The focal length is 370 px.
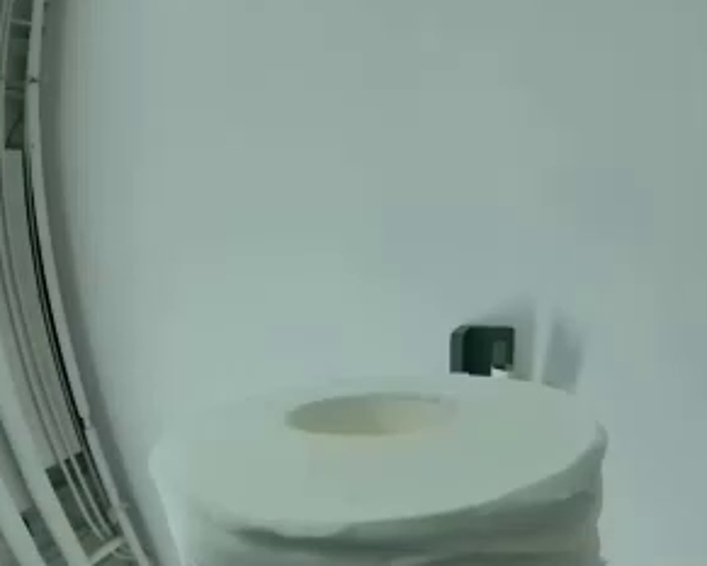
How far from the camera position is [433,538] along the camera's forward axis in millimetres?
35

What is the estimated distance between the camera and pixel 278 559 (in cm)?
3.7

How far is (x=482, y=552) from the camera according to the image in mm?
35

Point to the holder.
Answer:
(484, 353)

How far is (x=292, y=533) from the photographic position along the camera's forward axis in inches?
1.44

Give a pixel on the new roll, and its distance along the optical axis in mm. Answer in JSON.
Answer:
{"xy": [397, 557], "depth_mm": 34}
